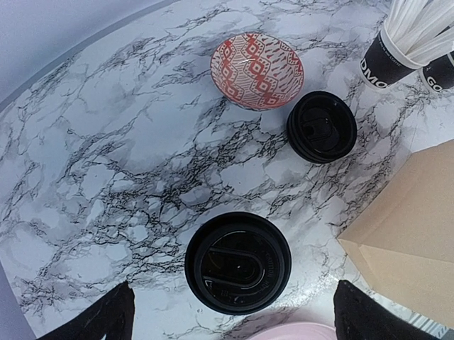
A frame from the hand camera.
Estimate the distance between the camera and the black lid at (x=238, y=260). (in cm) 17.6cm
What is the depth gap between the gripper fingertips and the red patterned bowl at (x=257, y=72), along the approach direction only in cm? 29.1cm
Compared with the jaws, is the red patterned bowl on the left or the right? right
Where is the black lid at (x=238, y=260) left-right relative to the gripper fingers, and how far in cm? right: 0.4cm
